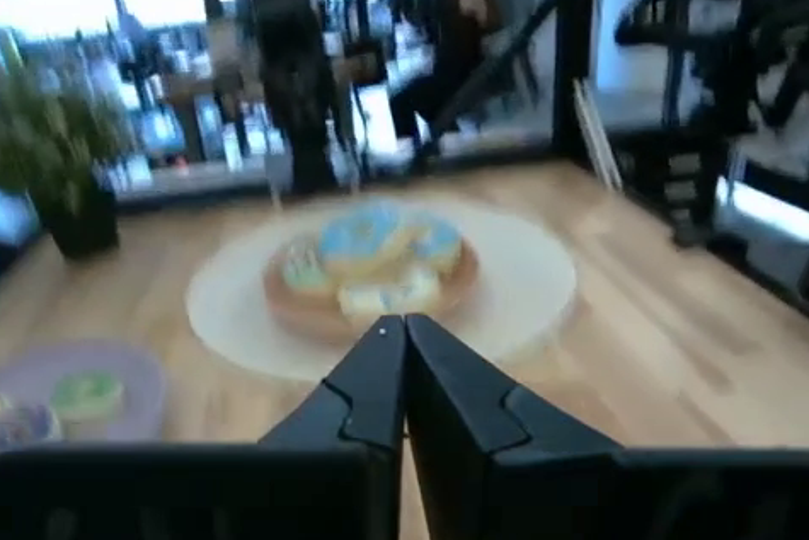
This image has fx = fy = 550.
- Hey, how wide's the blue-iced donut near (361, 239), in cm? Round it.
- 8 cm
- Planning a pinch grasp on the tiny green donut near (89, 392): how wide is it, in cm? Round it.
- 5 cm
